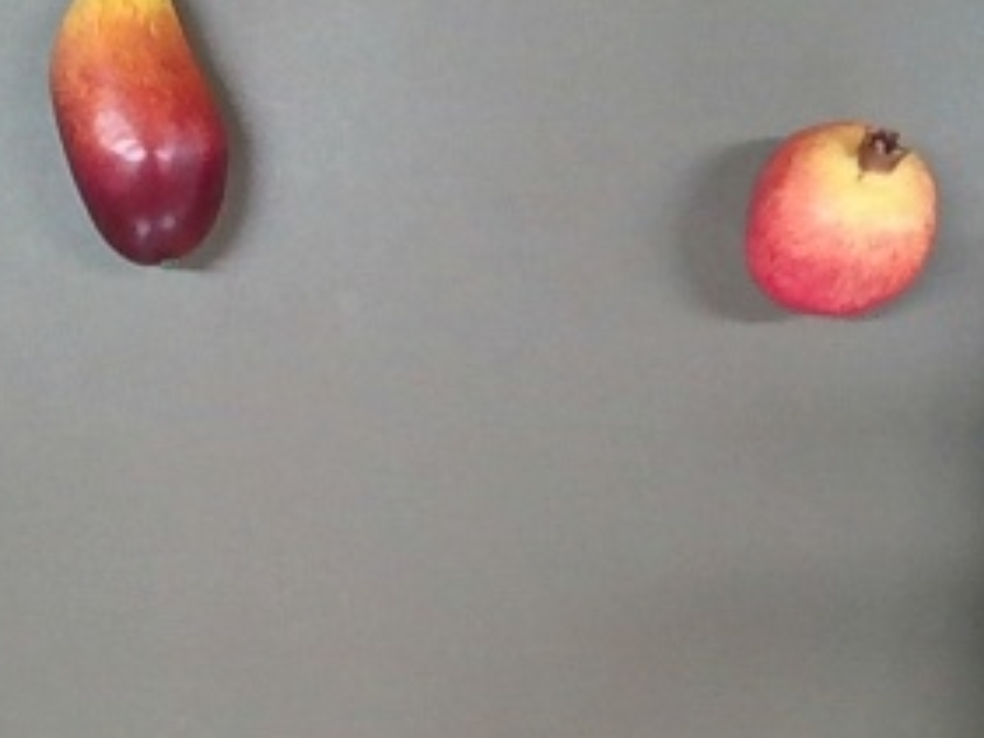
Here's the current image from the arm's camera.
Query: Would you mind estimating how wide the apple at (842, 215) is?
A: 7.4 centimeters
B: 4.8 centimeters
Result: A: 7.4 centimeters
